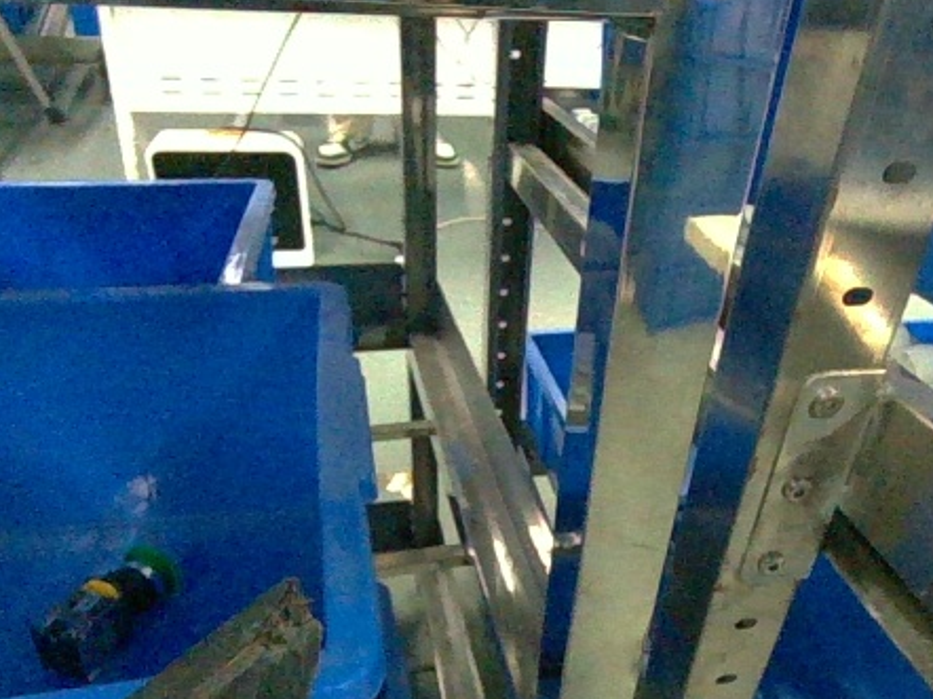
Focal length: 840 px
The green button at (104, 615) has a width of 4.0 cm.
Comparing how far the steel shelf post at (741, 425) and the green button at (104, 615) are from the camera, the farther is the green button.
